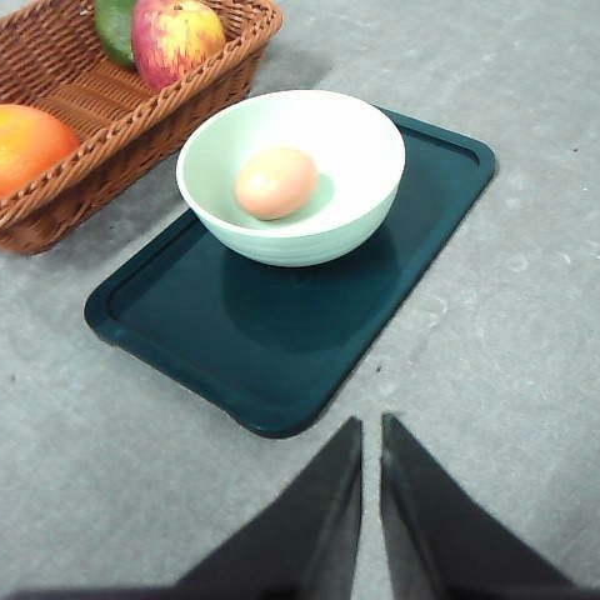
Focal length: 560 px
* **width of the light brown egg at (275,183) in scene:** 5.6 cm.
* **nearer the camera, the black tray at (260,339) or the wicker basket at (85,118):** The black tray.
